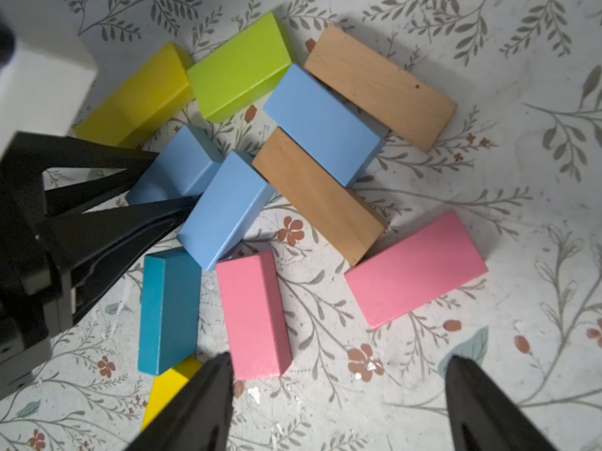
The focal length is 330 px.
> Suppose the pink block @ (x=421, y=269) stays put and the green block @ (x=238, y=74) gets nudged away from it. Seen from the camera, does the green block @ (x=238, y=74) slide right or left?
Left.
> Working right-to-left across the frame, which of the light blue block @ (x=235, y=196) and the pink block @ (x=421, y=269) gets handled last, the light blue block @ (x=235, y=196) or the pink block @ (x=421, y=269)?
The light blue block.
> Taking the gripper as zero, is the light blue block @ (x=235, y=196)'s sideways error toward the camera's left or right?
Left.
